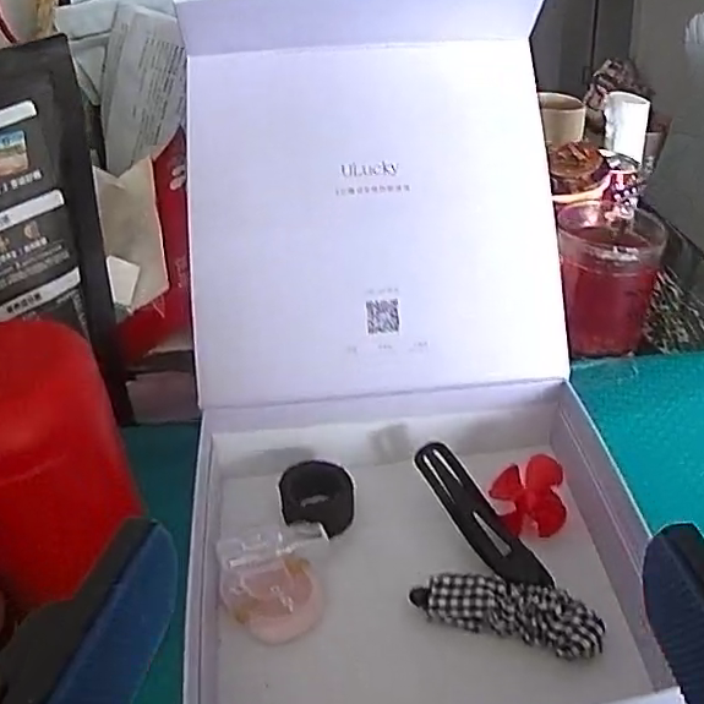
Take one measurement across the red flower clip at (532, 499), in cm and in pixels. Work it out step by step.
Actual span ≈ 4.1 cm
Edge pixels: (520, 468), (548, 536)
Span in the image = √((548 − 520)² + (536 − 468)²) = 74 px
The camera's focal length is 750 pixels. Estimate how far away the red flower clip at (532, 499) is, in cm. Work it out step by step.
Depth = focal length × actual span ÷ span in the image = 750 × 4.1 ÷ 74 = 41.6 cm
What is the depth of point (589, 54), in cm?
308.9
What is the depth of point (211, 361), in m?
0.423
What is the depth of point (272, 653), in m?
0.346
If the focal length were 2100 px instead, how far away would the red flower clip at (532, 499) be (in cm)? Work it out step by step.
Depth = focal length × actual span ÷ span in the image = 2100 × 4.1 ÷ 74 = 116.4 cm
